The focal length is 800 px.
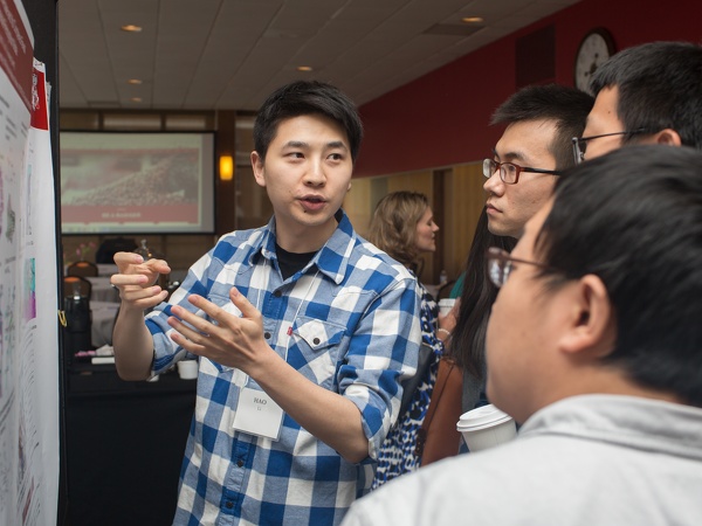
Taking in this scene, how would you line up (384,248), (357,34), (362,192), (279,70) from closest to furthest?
(384,248) < (357,34) < (279,70) < (362,192)

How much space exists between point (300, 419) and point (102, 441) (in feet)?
6.05

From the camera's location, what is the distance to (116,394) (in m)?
2.92

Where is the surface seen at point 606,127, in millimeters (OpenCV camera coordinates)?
(372, -197, 1174)

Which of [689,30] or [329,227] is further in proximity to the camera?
[689,30]

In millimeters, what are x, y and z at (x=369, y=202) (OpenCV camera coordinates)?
(260, -866, 11564)

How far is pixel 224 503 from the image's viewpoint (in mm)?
1487

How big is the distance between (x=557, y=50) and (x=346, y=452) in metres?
5.58

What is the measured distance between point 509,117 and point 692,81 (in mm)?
540

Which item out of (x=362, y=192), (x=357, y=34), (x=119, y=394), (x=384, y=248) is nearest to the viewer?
(x=119, y=394)

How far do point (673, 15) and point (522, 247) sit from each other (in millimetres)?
4928

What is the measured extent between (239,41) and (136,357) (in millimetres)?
6348

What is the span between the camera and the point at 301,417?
1.28 meters

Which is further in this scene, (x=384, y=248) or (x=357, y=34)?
(x=357, y=34)

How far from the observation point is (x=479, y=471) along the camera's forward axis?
1.96 ft

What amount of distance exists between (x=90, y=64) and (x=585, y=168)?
880cm

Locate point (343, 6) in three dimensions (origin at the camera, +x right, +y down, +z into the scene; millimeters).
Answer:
(-59, -1969, 6168)

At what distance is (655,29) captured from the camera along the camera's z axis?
17.0ft

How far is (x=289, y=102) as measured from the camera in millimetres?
1581

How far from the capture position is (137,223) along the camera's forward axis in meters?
12.2

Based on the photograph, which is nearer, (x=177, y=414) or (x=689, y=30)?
(x=177, y=414)

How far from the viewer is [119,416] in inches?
115

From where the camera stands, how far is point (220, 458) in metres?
1.50
